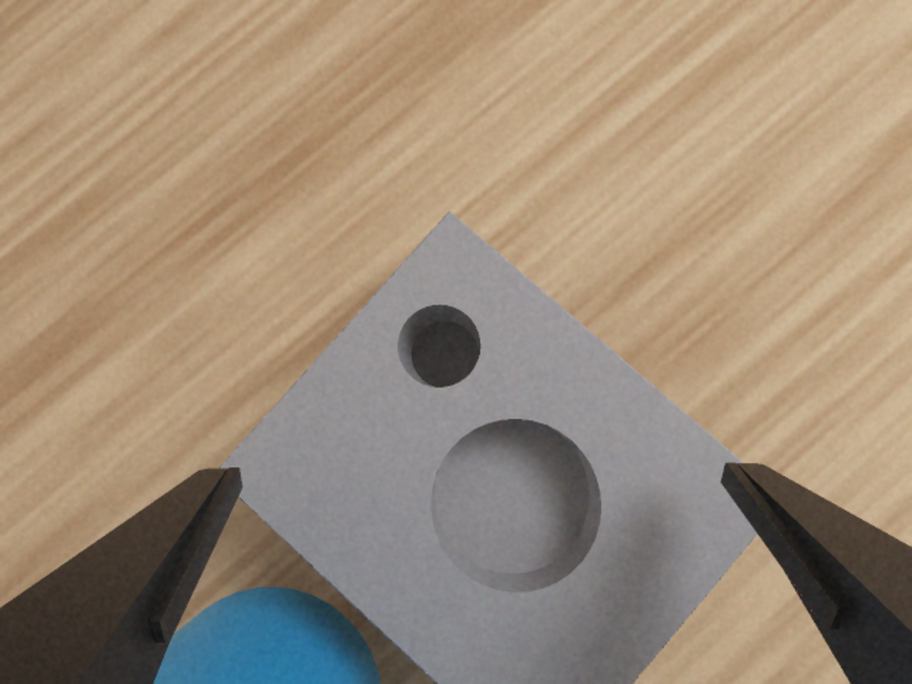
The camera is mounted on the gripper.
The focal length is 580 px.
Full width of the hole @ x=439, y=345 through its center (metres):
0.020 meters
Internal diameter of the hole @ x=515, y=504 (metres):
0.040 meters
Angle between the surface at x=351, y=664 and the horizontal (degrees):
90°
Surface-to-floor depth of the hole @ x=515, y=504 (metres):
0.014 meters
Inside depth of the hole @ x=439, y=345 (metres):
0.033 meters
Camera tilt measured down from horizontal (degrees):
85°
